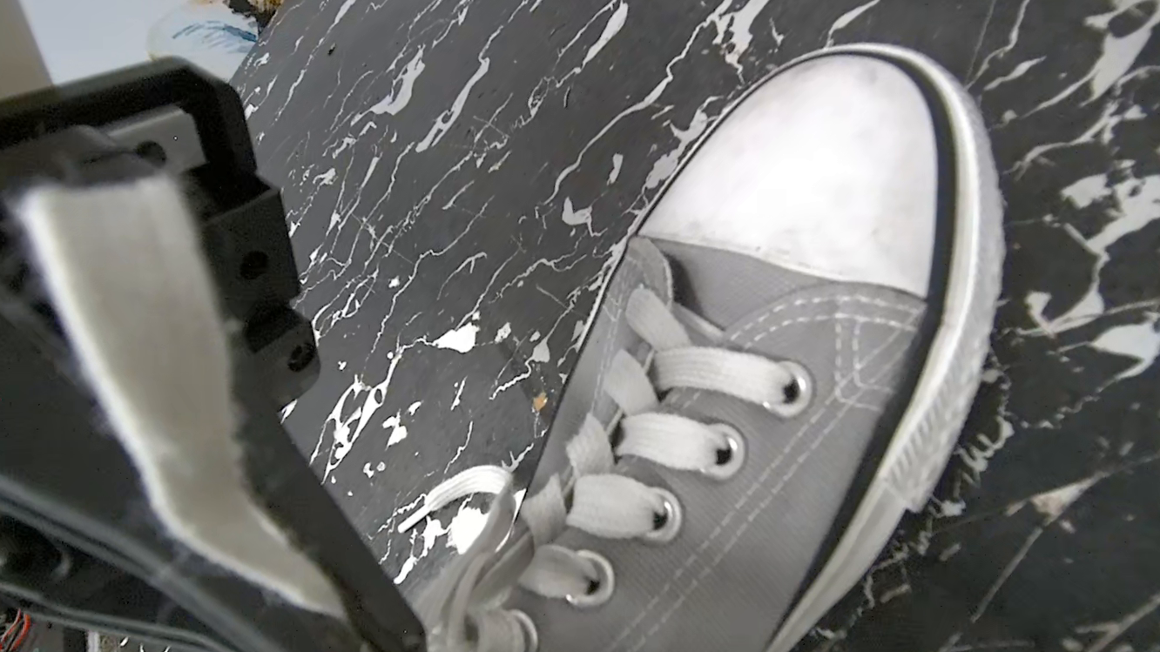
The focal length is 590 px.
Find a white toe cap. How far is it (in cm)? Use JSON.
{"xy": [808, 187], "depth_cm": 11.9}
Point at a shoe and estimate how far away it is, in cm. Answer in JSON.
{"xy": [773, 383], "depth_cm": 10.8}
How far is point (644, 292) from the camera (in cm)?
13.3
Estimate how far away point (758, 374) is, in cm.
10.9
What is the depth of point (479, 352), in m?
0.219
